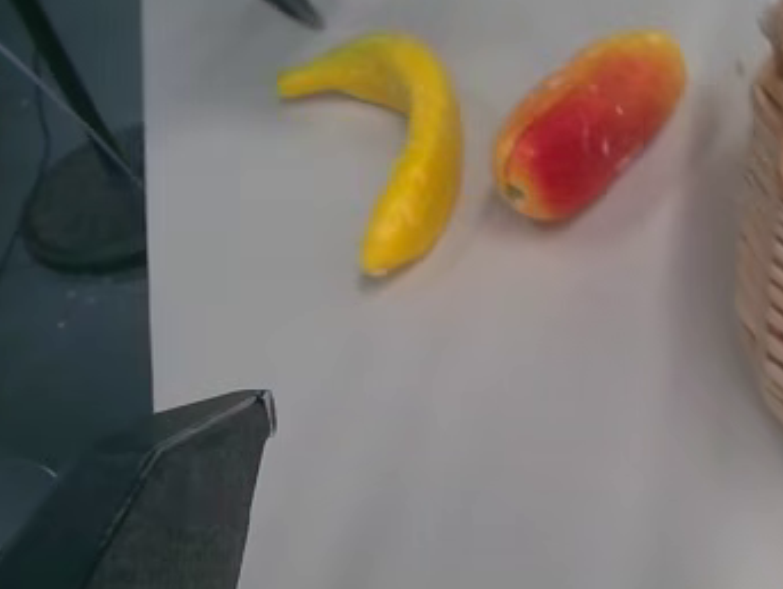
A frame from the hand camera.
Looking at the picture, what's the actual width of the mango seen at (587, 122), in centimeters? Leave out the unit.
4.4
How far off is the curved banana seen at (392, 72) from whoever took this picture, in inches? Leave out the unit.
15.0
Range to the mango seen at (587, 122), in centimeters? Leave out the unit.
32.3
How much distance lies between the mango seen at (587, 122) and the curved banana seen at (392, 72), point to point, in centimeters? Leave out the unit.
10.2
